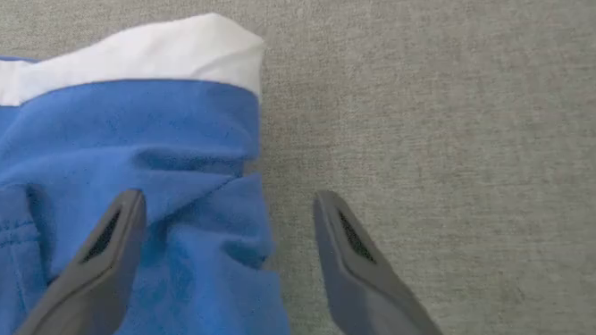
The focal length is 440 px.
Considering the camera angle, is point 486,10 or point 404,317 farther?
point 486,10

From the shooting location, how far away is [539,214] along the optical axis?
15.7 centimetres

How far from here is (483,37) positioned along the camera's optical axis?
7.13 inches

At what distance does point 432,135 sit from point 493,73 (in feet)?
0.111

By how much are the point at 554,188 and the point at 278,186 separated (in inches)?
3.65

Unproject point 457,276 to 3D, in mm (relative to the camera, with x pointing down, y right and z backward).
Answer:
(35, 51, -154)

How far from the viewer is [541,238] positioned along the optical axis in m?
0.154

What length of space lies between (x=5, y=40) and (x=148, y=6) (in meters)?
0.093

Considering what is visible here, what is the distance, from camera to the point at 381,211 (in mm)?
164

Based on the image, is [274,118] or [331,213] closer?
[331,213]

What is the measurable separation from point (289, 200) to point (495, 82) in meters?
0.088

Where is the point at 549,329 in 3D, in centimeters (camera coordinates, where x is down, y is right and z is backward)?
(4.9, 7.6, -14.7)

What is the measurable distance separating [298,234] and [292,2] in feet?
0.351

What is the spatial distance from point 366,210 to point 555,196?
0.060 m

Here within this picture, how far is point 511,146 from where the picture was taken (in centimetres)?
16.5

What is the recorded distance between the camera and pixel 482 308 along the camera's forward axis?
0.494 feet

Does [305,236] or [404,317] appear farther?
[305,236]

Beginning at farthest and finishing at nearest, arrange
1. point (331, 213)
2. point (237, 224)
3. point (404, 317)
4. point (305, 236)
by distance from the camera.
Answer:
point (305, 236)
point (237, 224)
point (331, 213)
point (404, 317)

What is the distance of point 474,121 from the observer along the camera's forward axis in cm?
17.0

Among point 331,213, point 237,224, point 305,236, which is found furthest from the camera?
point 305,236

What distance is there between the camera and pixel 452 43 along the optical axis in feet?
0.597

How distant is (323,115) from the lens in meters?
0.179

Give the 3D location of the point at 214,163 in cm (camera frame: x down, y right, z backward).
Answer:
(-0.1, -2.6, -13.6)
